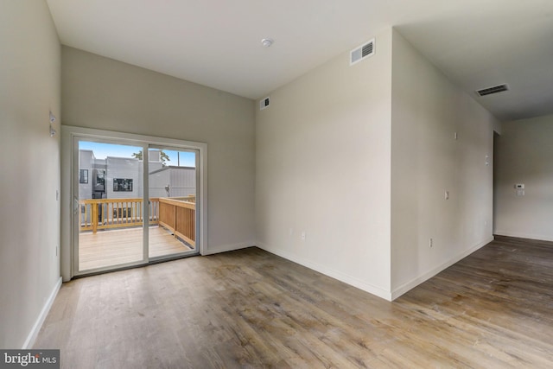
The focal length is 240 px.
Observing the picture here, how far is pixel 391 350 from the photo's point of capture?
1863 millimetres

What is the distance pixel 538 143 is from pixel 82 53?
9.49m

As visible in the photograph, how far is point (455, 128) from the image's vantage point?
4.00 m

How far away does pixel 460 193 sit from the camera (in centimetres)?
413

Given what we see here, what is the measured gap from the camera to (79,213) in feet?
10.8

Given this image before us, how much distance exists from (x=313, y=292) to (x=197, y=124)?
3.40 meters

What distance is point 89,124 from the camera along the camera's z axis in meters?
3.32

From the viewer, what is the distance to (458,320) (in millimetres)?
2281

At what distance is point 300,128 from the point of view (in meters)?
3.96

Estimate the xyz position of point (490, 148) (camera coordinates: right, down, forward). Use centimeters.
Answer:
(484, -82, 534)

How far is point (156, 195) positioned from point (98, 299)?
171cm

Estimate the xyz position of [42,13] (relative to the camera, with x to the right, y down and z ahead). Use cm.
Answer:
(-227, -166, 229)

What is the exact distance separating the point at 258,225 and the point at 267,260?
3.30 feet

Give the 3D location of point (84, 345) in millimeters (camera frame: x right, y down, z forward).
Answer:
(-1560, 1304, 1913)

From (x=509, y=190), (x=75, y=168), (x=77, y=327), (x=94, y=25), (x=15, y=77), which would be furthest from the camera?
(x=509, y=190)

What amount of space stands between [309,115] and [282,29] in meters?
1.31

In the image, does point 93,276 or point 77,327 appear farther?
point 93,276

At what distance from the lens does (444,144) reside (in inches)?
145

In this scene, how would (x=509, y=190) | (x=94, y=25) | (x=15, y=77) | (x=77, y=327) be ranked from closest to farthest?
(x=15, y=77) → (x=77, y=327) → (x=94, y=25) → (x=509, y=190)

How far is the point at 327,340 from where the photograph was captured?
1.99 metres

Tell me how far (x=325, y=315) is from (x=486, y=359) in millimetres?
1233

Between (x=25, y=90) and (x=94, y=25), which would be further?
(x=94, y=25)

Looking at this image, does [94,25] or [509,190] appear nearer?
[94,25]
